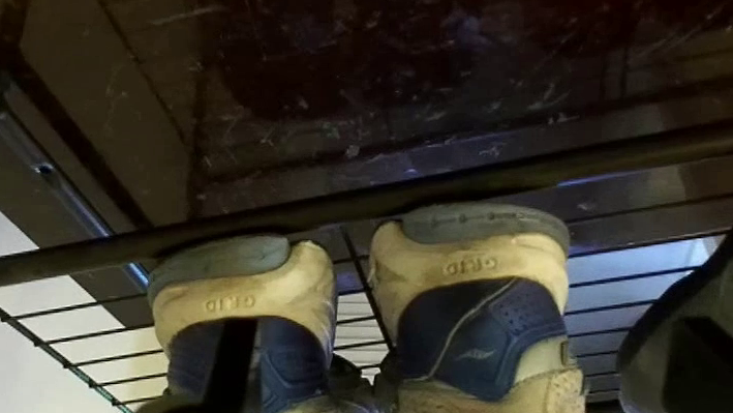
Which sits closer to the camera, the point at column 509, row 53 or the point at column 526, row 332, in this frame? the point at column 526, row 332
From this vantage point, how far off is the point at column 302, row 359? Roughly is fine. 31 cm
Checking: how far is the point at column 540, row 182 from my camera right now? Roughly is fine. 31 cm
how far away is the rail at column 465, row 183 from the point at column 276, row 297
Roughly is fine. 9 cm
The rail at column 465, row 183 or the point at column 341, row 158, which one's closer? the rail at column 465, row 183
Estimate how far from the lens the point at column 662, row 146 is. Roughly is fine. 30 cm
I want to know how far the point at column 509, row 53 is from the point at column 526, row 332. Roughly is fine. 21 cm
How far does the camera sit from the point at column 276, row 297? Roughly is fine. 31 cm
